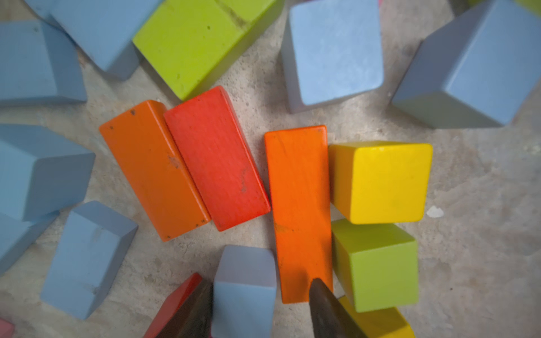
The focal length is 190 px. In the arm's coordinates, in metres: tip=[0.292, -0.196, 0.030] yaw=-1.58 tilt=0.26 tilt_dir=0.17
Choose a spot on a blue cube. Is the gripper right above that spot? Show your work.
Blue cube: pixel (244, 292)
Where the gripper would land: (263, 283)
Error right in the picture ≈ -0.009 m
Error up in the picture ≈ 0.002 m
Picture right, in the arm's axes = (cos(yaw), sin(yaw)) = (cos(-1.58), sin(-1.58)) = (-0.009, -1.000)
Picture up, in the arm's axes = (-sin(yaw), cos(yaw)) = (1.000, -0.009)
Move = error right × picture right + error up × picture up = -0.009 × (-0.009, -1.000) + 0.002 × (1.000, -0.009) = (0.002, 0.009) m
New position = tip + move = (0.292, -0.196) + (0.002, 0.009) = (0.294, -0.187) m
Distance to move = √(0.002² + 0.009²) = 0.009 m
Lined up (within 0.02 m)? 0.009 < 0.02, so yes
